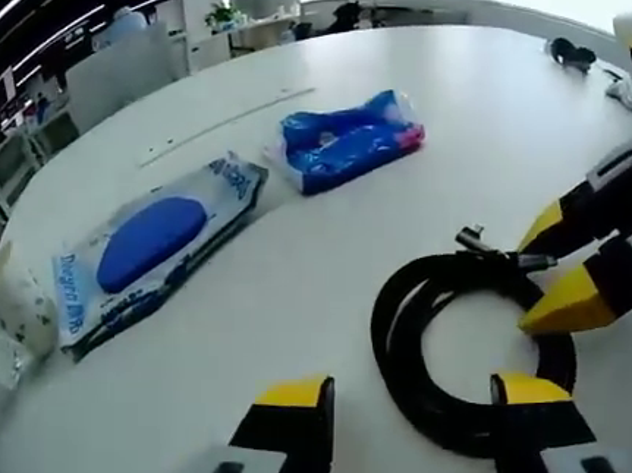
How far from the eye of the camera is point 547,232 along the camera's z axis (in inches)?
5.19

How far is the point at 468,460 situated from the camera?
3.79 inches

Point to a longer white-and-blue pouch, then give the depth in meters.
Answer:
[156,248], 0.218 meters

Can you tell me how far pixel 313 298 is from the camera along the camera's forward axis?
0.176 metres

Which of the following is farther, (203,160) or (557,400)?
(203,160)

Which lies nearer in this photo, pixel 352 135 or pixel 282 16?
pixel 352 135

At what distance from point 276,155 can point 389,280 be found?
19.5cm

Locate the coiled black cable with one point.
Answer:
(468, 349)

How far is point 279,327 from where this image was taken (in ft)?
0.548

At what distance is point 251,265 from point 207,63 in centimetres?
299.1

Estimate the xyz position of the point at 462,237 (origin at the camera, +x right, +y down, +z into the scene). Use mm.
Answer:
(86, 1, 168)

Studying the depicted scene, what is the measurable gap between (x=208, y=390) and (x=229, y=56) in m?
5.871

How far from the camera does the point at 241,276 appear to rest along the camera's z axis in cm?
19.9

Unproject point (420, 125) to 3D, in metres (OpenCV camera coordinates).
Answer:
(0.095, -0.109, 0.273)

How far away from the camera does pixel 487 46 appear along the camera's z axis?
0.714m

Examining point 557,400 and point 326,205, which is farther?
point 326,205

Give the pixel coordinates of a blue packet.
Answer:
(346, 139)

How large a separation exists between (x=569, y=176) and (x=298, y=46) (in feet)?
2.827

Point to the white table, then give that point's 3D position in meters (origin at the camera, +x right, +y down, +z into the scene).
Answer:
[345,268], at (0.018, 0.020, 0.188)

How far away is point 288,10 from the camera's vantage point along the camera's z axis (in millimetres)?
2812

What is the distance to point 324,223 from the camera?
0.724ft
